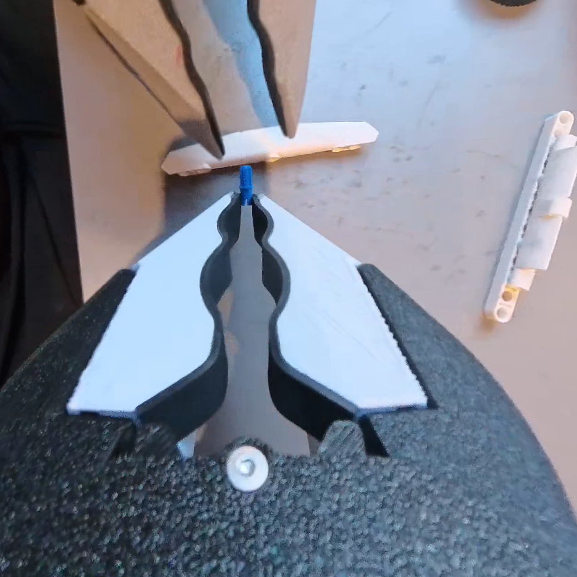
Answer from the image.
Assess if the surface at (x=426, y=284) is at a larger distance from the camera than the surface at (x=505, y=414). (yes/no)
yes
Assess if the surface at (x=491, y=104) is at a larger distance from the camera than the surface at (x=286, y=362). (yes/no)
yes
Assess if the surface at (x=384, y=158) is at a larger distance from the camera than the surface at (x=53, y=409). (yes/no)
yes
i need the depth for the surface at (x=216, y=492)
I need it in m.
0.053 meters
